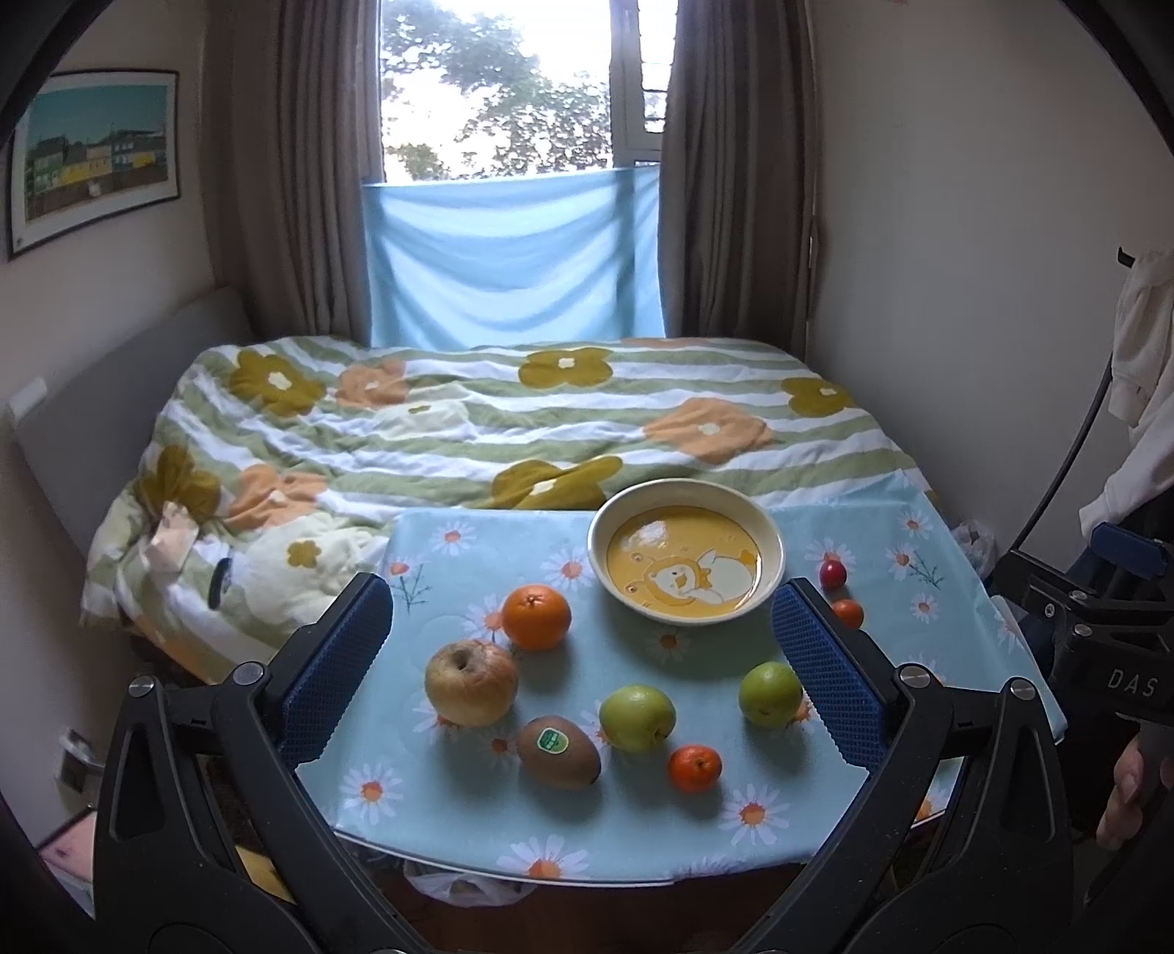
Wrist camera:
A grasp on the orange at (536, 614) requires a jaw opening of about fifty-nine millimetres.
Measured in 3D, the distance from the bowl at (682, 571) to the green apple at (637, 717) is one hundred eighty-six millimetres.
